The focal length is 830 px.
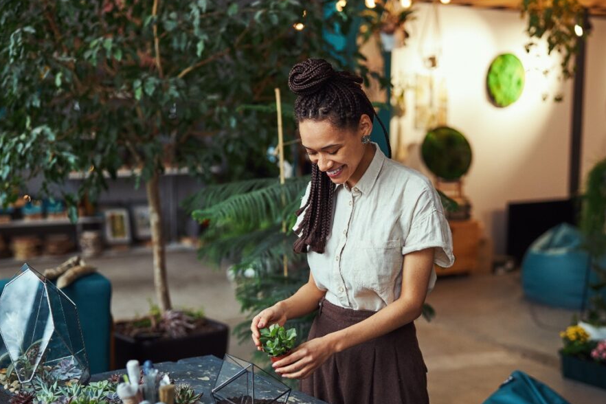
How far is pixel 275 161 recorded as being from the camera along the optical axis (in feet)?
14.3

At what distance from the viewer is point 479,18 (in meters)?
8.18

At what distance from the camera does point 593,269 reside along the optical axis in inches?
253

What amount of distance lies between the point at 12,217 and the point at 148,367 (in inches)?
301

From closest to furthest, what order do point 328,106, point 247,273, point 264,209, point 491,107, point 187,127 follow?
point 328,106
point 264,209
point 187,127
point 247,273
point 491,107

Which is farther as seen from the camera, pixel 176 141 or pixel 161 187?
pixel 161 187

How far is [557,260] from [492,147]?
81.0 inches

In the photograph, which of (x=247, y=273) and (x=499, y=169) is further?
(x=499, y=169)

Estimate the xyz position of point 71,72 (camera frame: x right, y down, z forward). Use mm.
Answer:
(-984, -551, 3549)

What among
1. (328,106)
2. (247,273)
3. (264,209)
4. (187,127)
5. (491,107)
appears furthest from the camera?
(491,107)

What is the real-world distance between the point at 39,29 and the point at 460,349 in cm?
344

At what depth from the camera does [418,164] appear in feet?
25.7

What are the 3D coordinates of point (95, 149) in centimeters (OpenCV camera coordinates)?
(-99, -25, 397)

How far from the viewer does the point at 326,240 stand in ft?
7.29

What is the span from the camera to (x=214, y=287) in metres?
7.53

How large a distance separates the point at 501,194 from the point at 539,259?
1896 millimetres

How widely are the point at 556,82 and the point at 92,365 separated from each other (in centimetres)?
658

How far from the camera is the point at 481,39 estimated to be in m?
8.23

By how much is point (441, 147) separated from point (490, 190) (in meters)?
1.10

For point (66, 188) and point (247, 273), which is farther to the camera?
point (66, 188)

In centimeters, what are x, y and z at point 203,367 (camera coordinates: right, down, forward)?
(-29, 49, 243)

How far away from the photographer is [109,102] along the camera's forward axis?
12.9 ft

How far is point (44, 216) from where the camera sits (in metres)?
8.88
